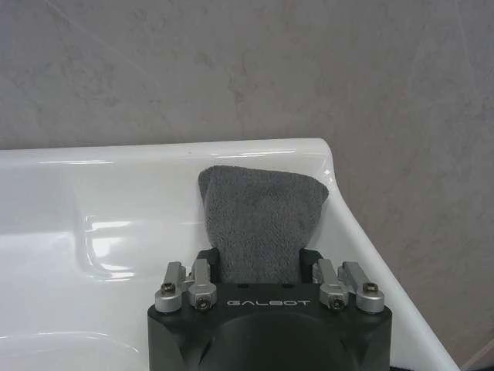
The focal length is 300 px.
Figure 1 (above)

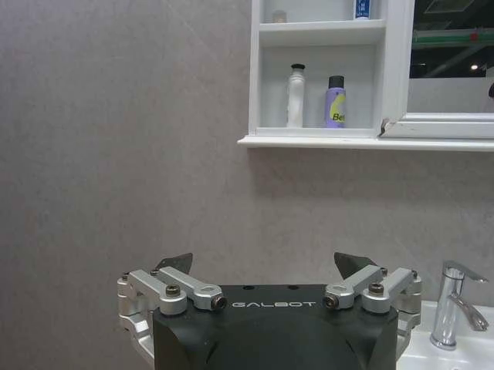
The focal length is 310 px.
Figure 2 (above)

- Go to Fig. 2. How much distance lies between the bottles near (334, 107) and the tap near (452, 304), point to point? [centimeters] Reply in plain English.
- Just about 50.1 cm.
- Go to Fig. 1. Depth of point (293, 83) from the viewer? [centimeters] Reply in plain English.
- Estimated at 24.8 cm.
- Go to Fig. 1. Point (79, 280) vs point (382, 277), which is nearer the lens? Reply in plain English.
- The nearer one is point (382, 277).
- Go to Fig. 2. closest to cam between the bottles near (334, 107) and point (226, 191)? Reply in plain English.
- That's the bottles near (334, 107).
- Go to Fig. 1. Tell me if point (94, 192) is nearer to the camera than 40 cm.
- yes
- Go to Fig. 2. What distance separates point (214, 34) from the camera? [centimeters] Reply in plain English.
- About 75.4 cm.
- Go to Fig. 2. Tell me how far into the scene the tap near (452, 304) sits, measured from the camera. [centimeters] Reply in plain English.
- 64.3 cm from the camera.
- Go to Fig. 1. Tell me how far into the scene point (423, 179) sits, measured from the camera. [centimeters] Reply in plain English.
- Maybe 34.7 cm.
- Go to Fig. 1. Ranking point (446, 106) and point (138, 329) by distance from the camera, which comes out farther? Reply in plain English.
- That's point (446, 106).
